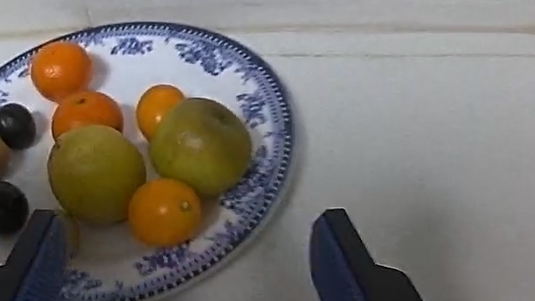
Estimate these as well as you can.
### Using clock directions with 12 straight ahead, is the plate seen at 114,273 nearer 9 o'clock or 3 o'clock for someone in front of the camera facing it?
3 o'clock

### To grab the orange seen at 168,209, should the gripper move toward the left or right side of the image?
left

